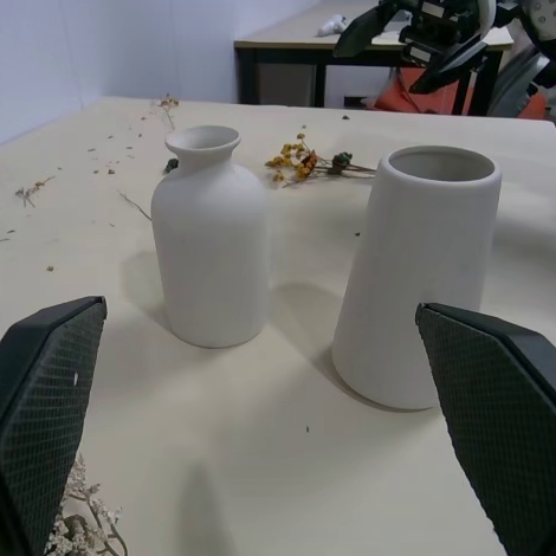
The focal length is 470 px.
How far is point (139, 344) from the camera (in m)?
0.334
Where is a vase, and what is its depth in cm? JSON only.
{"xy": [425, 243], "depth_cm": 22.0}
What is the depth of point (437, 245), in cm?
21.9
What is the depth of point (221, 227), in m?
0.272
